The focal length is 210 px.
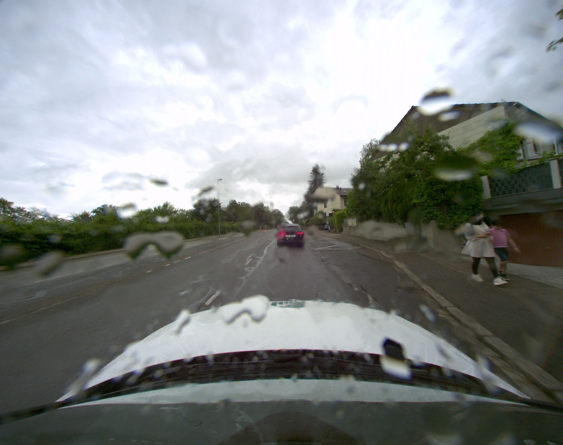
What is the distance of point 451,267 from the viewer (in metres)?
5.79

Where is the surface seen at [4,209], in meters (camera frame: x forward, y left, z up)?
(47.64, 63.42, 2.65)

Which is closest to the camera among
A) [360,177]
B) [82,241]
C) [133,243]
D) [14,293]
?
[14,293]

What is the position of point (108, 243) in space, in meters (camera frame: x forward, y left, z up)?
(18.91, 15.93, -1.96)

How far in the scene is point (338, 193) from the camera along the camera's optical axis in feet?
147

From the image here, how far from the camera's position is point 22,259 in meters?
13.0

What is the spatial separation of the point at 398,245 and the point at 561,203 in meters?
5.66

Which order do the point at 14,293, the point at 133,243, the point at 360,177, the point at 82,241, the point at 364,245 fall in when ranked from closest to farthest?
the point at 14,293, the point at 364,245, the point at 360,177, the point at 82,241, the point at 133,243

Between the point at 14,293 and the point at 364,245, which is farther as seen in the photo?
the point at 364,245

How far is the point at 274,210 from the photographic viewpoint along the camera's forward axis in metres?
13.2

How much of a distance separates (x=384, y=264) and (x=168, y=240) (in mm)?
26691

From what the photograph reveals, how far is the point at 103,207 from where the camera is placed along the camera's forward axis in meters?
69.3

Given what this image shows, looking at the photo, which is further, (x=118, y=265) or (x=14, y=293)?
(x=118, y=265)

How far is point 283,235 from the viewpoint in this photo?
524 inches

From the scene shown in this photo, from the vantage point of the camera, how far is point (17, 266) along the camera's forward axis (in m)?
11.4

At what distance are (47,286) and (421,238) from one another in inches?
534

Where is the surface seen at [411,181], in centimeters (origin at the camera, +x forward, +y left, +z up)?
(1026, -615, 193)

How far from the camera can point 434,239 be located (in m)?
8.82

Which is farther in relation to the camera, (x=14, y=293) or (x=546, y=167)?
(x=546, y=167)

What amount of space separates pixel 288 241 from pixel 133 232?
18040 millimetres

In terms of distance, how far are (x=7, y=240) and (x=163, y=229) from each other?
13742 millimetres

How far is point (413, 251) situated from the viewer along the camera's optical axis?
8.80 m

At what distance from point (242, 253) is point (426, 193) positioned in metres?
8.89
